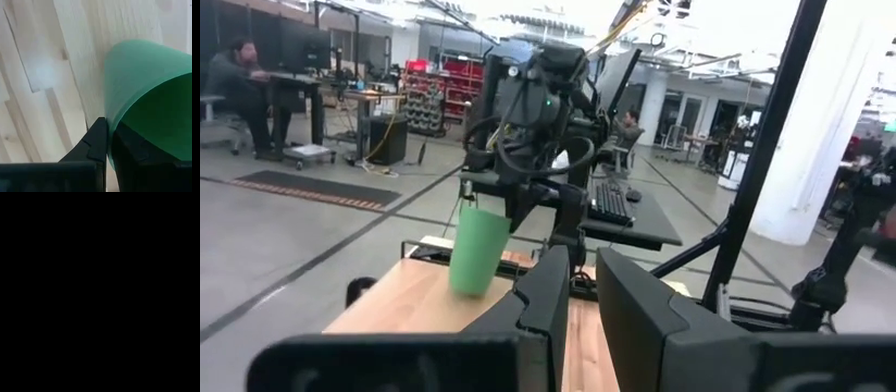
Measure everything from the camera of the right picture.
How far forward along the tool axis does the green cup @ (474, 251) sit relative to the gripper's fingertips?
0.363 metres
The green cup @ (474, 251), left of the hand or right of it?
Left
